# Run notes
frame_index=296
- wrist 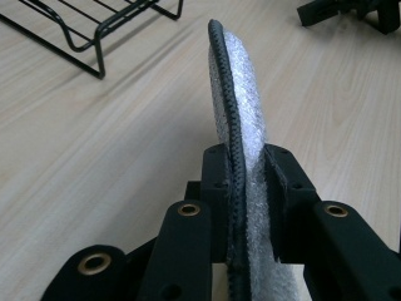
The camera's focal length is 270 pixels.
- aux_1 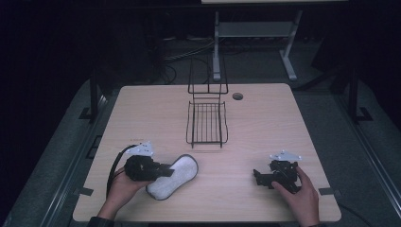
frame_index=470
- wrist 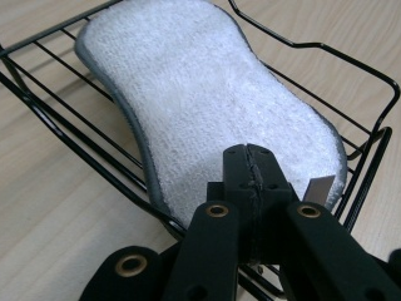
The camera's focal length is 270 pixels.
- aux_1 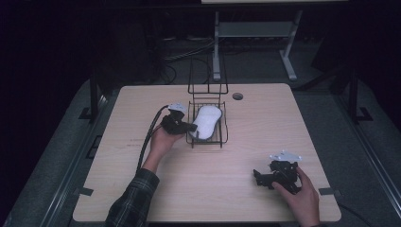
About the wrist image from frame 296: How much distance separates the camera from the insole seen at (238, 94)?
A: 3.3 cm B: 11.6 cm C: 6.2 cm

B

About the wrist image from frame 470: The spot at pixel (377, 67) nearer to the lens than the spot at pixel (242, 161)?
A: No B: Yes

A

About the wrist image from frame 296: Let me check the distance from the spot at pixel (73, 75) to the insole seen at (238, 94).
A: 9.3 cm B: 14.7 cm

B

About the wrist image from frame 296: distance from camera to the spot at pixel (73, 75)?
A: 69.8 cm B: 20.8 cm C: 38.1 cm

B

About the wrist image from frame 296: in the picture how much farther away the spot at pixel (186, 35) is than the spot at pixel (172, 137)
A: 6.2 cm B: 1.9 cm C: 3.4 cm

A

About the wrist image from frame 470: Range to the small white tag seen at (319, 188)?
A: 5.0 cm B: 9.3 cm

B

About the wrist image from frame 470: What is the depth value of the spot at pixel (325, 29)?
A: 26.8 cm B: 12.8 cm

A

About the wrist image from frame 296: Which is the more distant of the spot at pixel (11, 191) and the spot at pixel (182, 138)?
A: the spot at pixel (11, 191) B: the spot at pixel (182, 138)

B

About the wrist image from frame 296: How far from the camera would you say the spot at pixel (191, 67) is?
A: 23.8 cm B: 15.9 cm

A

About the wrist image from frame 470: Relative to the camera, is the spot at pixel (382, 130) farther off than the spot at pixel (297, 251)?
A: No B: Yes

B

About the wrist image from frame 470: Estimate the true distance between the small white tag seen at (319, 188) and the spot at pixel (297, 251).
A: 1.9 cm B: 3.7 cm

B

